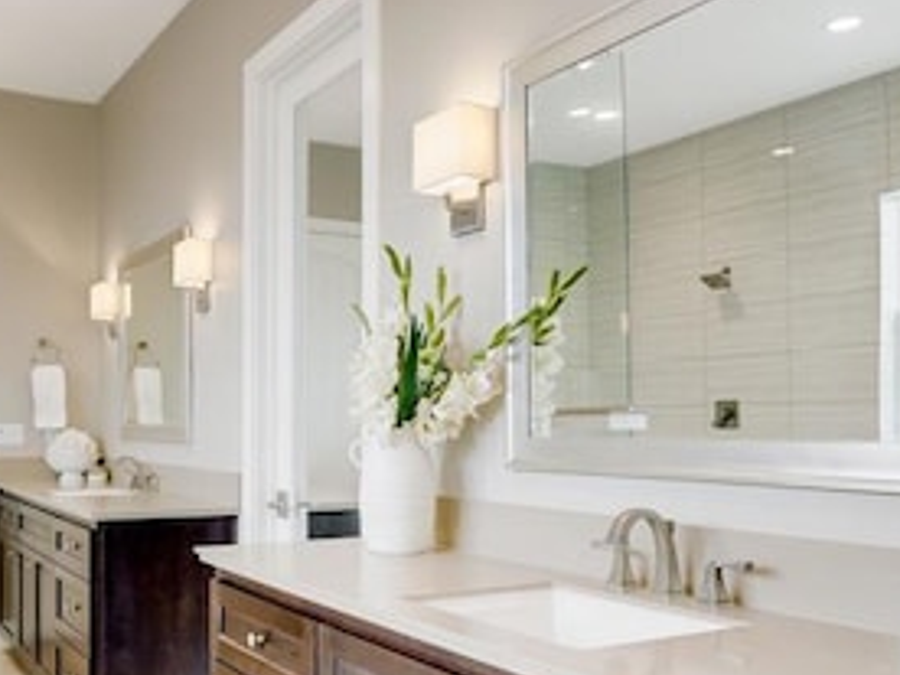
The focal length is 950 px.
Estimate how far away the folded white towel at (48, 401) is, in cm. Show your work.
Edge pixels: (47, 363), (49, 430)
Physical span ≈ 34.5 cm
Span in the image = √((49 − 47)² + (430 − 363)²) = 67 px
Distance = focal length × physical span / span in the image = 950 × 34.5 / 67 = 489.2 cm
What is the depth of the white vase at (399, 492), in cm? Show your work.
Edge pixels: (399, 430), (399, 555)
Physical span ≈ 28.6 cm
Span in the image = 555 − 430 = 125 px
Distance = focal length × physical span / span in the image = 950 × 28.6 / 125 = 217.4 cm
